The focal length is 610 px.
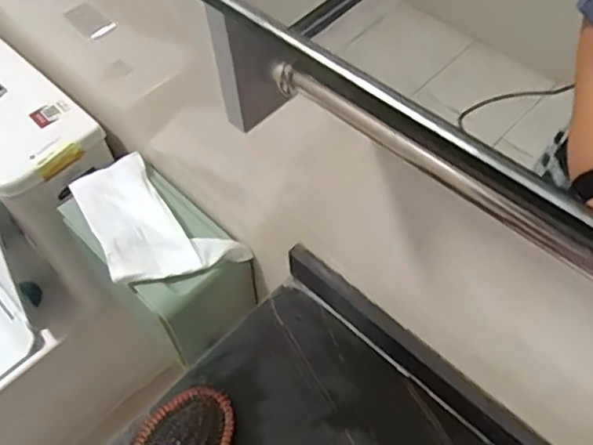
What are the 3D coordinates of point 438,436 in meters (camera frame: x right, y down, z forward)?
(0.127, 0.192, 0.549)

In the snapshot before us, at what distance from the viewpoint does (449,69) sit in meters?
2.011

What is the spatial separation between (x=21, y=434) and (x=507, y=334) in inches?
45.73

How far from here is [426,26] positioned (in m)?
2.050

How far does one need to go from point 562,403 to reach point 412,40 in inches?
69.86

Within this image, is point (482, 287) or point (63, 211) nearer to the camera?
point (482, 287)

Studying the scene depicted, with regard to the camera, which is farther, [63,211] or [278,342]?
[63,211]

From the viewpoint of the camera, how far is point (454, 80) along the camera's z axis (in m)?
2.043

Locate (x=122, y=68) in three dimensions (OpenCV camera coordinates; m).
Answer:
(-0.251, -0.223, 0.886)

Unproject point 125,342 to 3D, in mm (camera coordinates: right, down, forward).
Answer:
(-361, 255, 1296)

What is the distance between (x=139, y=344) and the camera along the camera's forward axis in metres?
1.304

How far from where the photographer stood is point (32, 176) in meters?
0.792

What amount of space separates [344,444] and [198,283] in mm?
277

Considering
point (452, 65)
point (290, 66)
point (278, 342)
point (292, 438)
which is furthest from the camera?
point (452, 65)

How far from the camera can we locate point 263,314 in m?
0.634

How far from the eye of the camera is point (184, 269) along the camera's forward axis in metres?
0.731

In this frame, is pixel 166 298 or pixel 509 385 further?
pixel 166 298

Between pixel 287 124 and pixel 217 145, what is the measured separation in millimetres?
101

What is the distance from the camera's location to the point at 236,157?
32.77 inches

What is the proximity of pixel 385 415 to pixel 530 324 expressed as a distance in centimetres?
15.9

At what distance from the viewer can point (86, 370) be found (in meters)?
1.295

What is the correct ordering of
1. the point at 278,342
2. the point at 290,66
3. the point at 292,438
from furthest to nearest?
the point at 278,342
the point at 292,438
the point at 290,66

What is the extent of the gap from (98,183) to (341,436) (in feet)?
1.542
